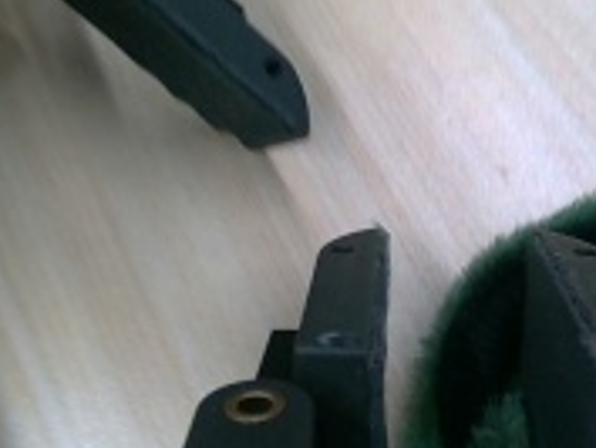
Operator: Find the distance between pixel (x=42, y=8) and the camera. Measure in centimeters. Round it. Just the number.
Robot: 16
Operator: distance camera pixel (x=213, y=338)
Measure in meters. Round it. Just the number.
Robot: 0.12
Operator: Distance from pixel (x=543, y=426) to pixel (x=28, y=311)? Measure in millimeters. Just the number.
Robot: 92
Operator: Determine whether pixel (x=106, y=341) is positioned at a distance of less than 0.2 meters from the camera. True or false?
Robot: True.
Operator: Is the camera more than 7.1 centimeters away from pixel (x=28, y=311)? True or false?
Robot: True.
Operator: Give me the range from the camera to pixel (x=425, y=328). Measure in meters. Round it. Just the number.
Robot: 0.10
